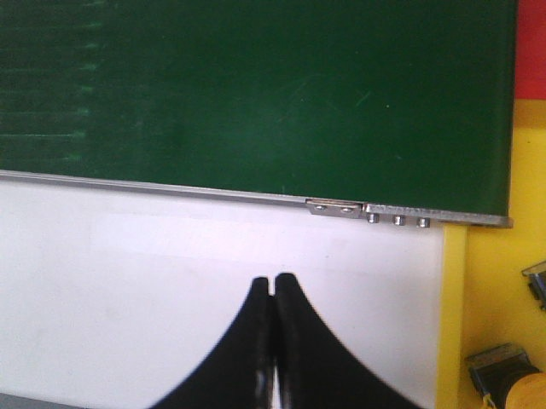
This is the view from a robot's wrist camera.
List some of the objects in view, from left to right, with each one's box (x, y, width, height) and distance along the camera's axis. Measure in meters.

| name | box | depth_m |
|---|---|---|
| green board | [0, 0, 515, 216] | 0.246 |
| yellow bin | [436, 100, 110, 309] | 0.286 |
| black and orange object | [466, 343, 80, 66] | 0.243 |
| black plastic part | [469, 353, 71, 56] | 0.247 |
| black plastic part | [528, 272, 18, 38] | 0.265 |

